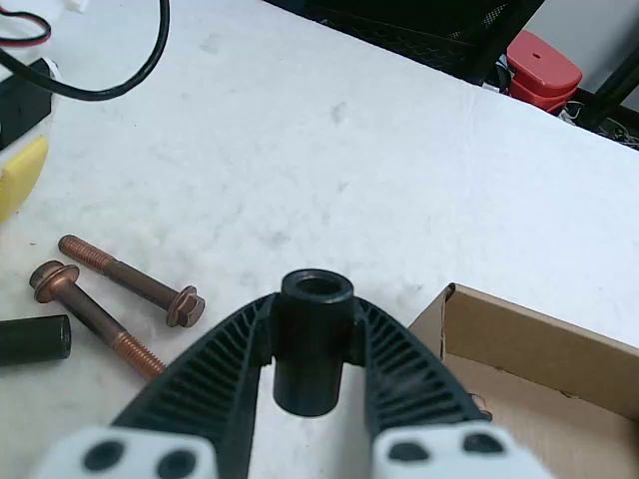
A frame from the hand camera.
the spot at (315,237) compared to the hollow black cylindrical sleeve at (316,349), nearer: hollow black cylindrical sleeve at (316,349)
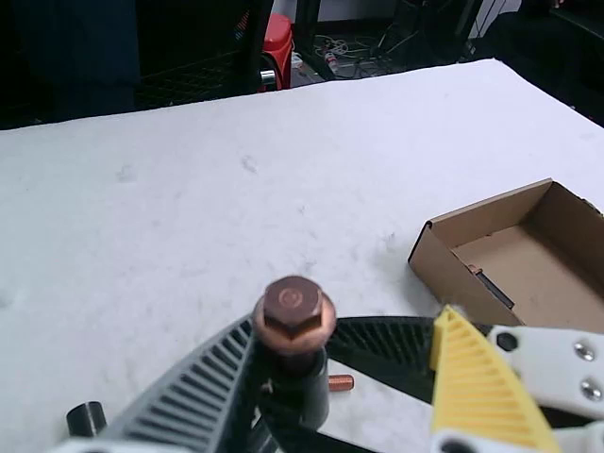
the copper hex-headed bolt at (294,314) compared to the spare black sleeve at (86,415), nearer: copper hex-headed bolt
